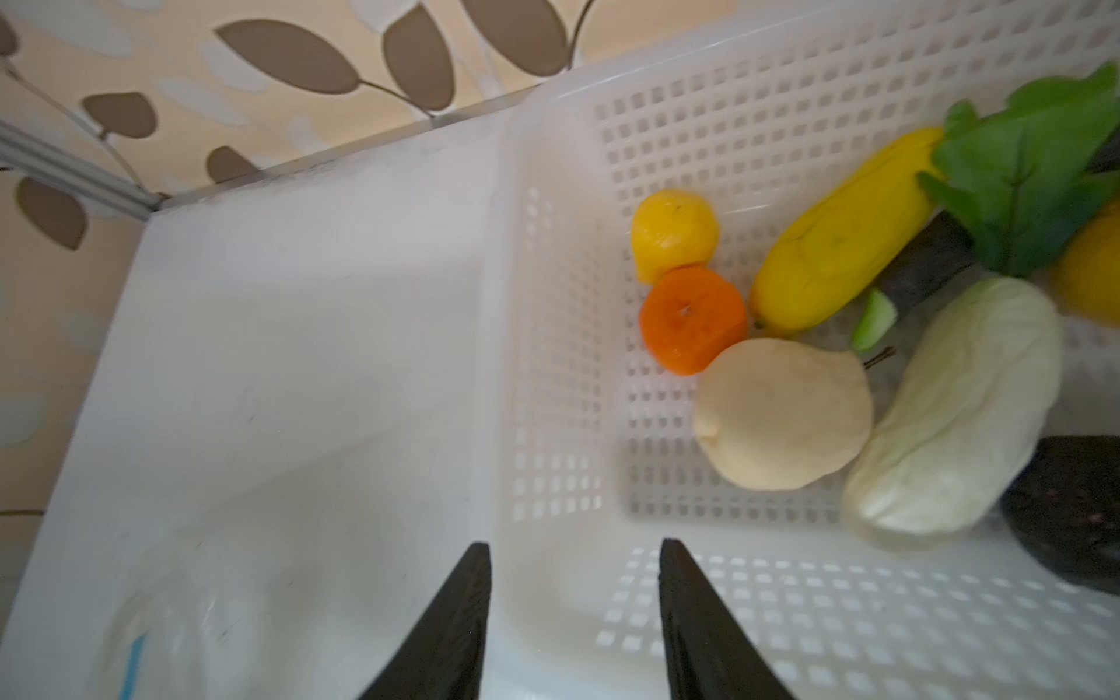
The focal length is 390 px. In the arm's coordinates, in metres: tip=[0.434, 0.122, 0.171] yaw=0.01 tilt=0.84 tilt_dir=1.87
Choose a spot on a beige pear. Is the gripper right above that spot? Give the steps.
Beige pear: pixel (782, 412)
Where the gripper would land: (650, 513)
Error right in the picture ≈ 0.069 m
Error up in the picture ≈ 0.044 m
Picture right, in the arm's axes = (cos(yaw), sin(yaw)) = (cos(0.01), sin(0.01)) = (1.000, 0.010)
Picture up, in the arm's axes = (-sin(yaw), cos(yaw)) = (-0.010, 1.000)
Move = error right · picture right + error up · picture up = 0.069 · (1.000, 0.010) + 0.044 · (-0.010, 1.000) = (0.069, 0.045) m
Target = tip + move = (0.434, 0.122) + (0.069, 0.045) = (0.503, 0.167) m
Length of the move = √(0.069² + 0.045²) = 0.082 m
Lined up (within 0.02 m)? 0.082 ≥ 0.02, so no
